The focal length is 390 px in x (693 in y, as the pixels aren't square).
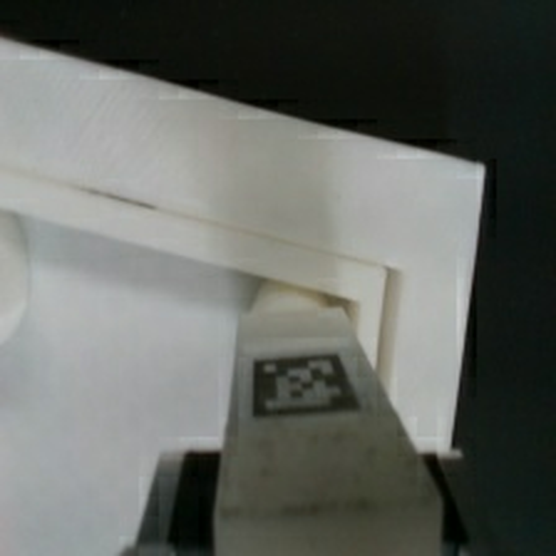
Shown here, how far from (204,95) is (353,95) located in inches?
2.09

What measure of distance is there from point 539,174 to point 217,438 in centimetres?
12.7

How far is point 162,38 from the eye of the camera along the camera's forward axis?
135mm

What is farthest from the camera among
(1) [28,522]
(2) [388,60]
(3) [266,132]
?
(1) [28,522]

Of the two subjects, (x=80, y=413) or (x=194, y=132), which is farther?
(x=80, y=413)

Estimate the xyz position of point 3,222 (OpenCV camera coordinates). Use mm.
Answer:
(-97, -10, 136)

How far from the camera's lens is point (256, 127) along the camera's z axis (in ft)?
0.36

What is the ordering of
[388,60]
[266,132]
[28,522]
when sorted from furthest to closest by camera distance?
[28,522]
[388,60]
[266,132]

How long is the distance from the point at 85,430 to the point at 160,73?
82 millimetres

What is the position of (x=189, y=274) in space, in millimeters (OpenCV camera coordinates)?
(-34, 0, 142)

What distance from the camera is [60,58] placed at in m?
0.11

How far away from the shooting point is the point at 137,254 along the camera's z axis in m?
0.14

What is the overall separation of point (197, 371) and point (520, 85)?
0.13 meters

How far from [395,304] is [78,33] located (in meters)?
0.12

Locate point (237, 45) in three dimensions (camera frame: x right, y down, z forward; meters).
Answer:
(-0.015, -0.044, 0.134)

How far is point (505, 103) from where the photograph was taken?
13.3 centimetres

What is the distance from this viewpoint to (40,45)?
13.7 cm

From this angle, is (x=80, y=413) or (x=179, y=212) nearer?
(x=179, y=212)

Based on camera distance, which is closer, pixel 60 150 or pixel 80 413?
pixel 60 150

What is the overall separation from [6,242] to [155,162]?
0.07 m

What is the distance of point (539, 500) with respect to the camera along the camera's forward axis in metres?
0.15

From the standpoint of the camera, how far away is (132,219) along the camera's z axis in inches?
4.51

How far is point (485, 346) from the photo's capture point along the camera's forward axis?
143 mm
